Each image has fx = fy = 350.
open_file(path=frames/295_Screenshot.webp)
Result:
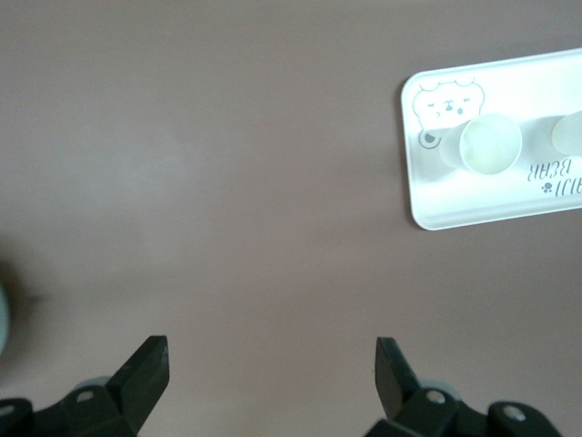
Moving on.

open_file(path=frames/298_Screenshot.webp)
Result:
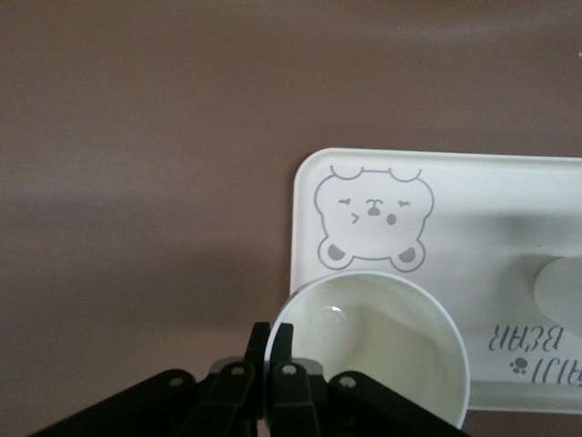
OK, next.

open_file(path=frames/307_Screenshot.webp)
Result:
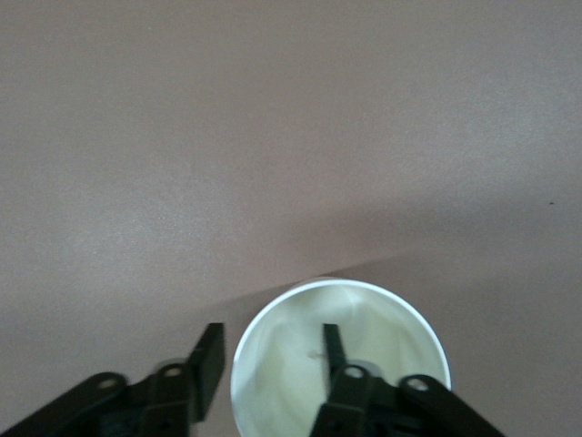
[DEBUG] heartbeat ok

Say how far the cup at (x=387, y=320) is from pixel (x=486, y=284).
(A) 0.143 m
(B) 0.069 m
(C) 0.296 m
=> (B) 0.069 m
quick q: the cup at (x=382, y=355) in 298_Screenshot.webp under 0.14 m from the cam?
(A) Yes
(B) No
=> (B) No
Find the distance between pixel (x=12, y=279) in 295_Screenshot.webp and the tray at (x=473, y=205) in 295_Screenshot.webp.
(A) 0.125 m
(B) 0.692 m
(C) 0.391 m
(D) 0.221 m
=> (B) 0.692 m
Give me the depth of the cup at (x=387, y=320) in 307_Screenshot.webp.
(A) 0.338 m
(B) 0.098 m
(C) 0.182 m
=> (C) 0.182 m
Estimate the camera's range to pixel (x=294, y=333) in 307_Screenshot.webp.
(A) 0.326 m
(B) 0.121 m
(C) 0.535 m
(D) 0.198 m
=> (D) 0.198 m
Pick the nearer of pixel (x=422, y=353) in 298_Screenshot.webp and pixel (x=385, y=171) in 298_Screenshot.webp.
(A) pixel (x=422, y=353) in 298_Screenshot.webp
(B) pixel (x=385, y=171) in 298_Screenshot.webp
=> (A) pixel (x=422, y=353) in 298_Screenshot.webp
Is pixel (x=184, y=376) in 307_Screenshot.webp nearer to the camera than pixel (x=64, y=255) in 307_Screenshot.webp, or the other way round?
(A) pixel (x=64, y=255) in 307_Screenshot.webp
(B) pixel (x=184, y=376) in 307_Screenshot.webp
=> (B) pixel (x=184, y=376) in 307_Screenshot.webp
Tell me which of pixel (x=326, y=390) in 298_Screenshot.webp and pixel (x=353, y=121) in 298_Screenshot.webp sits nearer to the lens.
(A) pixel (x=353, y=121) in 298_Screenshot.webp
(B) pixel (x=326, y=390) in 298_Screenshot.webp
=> (B) pixel (x=326, y=390) in 298_Screenshot.webp
